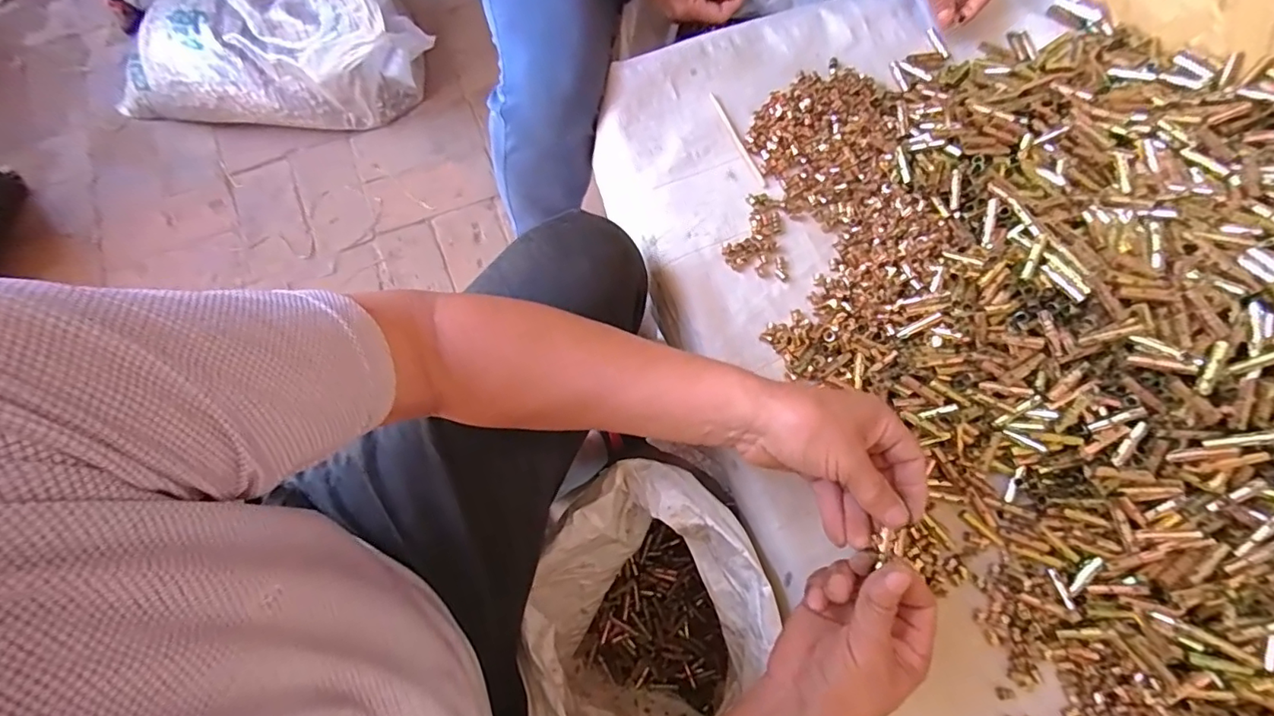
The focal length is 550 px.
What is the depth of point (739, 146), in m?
0.576
